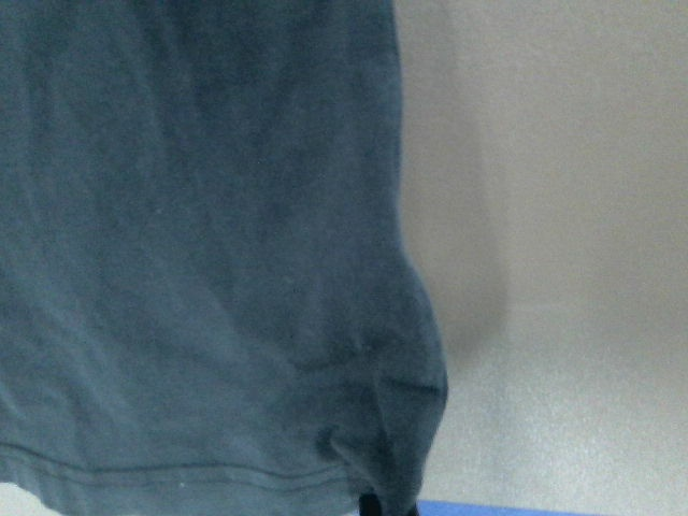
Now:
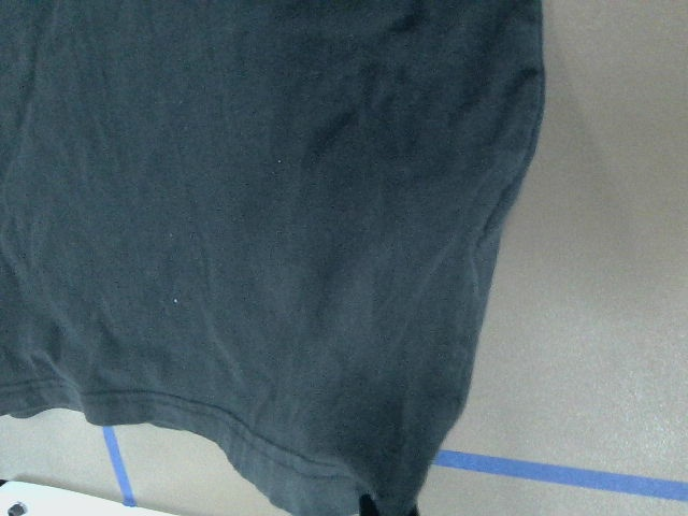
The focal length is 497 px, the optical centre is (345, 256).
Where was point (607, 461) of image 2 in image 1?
[518, 492]
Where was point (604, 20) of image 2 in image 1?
out of view
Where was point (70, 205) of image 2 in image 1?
out of view
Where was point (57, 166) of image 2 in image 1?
out of view
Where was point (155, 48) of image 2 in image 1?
out of view
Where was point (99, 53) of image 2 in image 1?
out of view
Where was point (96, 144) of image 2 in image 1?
out of view
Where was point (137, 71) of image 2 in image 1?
out of view
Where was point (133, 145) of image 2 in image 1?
out of view
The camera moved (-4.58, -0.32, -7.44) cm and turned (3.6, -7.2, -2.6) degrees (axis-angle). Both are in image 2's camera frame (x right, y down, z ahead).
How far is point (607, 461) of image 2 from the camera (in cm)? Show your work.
Match in image 1: (518, 492)
Lens distortion: small
With the camera's turn undone = (518, 492) rotated by (-3.6, 7.2, 2.6) degrees = (586, 556)
Shift in y = 556 - 461 = 95 px
Pixels from centre = 556 - 256 = 300 px
Depth = (focal length * move down - pixels from centre * move ahead) / shift = (497 * (-0.32) - 300 * (-7.44)) / 95 = (-159.04 - (-2232)) / 95 = 2072.96 / 95 = 21.8 cm
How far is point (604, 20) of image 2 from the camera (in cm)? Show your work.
Match in image 1: out of view, so can't triangulate
Estimated depth ≈ 17.2 cm
